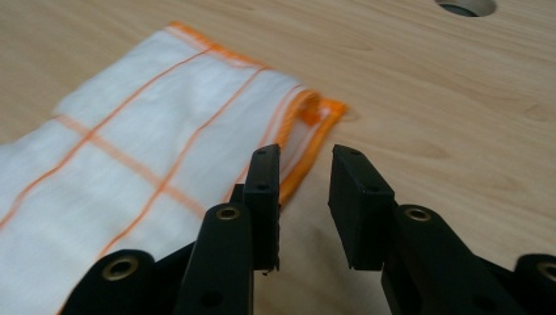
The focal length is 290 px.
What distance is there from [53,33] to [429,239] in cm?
27.0

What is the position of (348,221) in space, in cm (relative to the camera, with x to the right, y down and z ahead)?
(2.0, 1.9, 8.3)

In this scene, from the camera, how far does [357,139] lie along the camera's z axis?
15.7cm

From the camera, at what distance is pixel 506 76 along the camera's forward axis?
7.26 inches

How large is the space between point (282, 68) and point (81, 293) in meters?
0.165

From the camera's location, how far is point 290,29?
0.212 metres

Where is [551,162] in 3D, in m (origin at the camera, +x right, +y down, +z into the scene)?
(0.144, 0.003, 0.149)

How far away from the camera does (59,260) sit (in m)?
0.115

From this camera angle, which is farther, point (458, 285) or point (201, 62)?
point (201, 62)

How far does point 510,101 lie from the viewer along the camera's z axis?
0.172m

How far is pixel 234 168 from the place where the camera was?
0.133m

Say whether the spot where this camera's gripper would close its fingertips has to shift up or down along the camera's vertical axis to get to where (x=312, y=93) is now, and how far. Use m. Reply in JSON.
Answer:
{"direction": "up", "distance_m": 0.041}

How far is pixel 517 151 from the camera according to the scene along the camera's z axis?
0.152 metres

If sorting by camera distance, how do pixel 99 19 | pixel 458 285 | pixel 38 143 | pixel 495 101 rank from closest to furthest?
pixel 458 285 → pixel 38 143 → pixel 495 101 → pixel 99 19

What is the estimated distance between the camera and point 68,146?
133mm

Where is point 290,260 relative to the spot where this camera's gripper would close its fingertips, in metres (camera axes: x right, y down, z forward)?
(-0.003, 0.038, 0.009)

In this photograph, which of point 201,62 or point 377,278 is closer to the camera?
point 377,278

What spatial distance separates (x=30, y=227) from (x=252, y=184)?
10.7cm

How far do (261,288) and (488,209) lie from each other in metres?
0.112

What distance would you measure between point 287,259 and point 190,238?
0.042 meters

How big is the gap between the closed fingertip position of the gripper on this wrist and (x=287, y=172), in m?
0.031

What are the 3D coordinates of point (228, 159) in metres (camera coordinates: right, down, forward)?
(-0.023, 0.001, 0.135)

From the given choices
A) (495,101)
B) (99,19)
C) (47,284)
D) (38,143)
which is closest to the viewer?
(47,284)

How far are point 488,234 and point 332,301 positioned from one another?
0.257ft

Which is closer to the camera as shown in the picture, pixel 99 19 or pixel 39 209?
pixel 39 209

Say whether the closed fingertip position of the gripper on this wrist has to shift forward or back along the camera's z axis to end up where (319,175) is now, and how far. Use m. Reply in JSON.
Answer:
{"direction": "forward", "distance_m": 0.032}

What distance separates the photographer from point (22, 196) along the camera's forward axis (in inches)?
4.74
